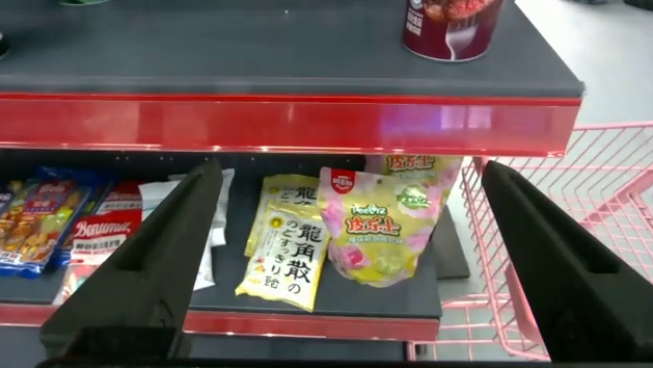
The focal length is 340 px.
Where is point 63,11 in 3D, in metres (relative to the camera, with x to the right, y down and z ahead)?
(-0.267, -0.175, 0.345)

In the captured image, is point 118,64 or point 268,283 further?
point 268,283

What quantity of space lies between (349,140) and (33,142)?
0.753 feet

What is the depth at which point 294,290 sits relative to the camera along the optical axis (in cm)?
55.6

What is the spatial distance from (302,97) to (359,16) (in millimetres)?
131

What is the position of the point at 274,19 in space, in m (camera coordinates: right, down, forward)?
(-0.047, -0.149, 0.309)

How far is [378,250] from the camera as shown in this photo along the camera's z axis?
20.53 inches

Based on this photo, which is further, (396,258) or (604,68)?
(604,68)

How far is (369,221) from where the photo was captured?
49.7cm

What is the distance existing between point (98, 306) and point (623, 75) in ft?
9.268

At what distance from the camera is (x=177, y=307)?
0.086 meters

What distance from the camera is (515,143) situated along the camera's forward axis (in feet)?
0.771

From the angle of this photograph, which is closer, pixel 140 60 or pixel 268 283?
pixel 140 60

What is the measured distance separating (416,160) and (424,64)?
0.345 m

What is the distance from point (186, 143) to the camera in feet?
0.796

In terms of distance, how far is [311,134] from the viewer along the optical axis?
0.772ft

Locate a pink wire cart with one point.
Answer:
[586, 204]

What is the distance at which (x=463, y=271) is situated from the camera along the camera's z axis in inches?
44.00
